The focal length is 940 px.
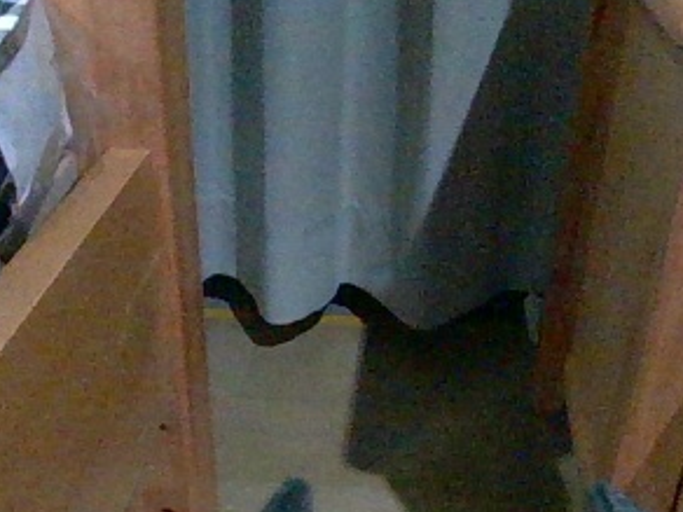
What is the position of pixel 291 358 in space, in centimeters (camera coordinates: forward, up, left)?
(102.1, -11.4, 5.5)

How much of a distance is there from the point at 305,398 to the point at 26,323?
0.627 metres

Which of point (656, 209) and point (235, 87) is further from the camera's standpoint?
point (235, 87)

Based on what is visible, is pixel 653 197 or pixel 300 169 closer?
pixel 653 197

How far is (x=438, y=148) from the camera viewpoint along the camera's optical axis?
3.011 feet

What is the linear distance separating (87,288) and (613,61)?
417 mm

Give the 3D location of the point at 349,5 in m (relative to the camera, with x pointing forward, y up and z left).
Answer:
(0.894, 0.234, -0.008)

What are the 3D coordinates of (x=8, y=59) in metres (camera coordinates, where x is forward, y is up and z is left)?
(0.392, 0.080, 0.137)

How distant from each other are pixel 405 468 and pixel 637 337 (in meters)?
0.400

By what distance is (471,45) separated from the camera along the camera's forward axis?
0.869 m

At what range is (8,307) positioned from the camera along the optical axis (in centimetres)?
34.4

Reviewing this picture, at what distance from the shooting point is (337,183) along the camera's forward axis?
99.4cm

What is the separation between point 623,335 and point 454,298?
0.498 m

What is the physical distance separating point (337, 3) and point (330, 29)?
0.081 ft

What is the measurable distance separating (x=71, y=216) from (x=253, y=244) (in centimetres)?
58.5

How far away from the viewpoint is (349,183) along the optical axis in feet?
3.290

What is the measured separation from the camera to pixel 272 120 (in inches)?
35.93

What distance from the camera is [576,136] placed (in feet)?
2.458

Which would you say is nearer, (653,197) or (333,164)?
(653,197)

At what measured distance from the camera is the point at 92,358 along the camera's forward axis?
41.0cm

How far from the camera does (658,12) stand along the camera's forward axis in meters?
0.429
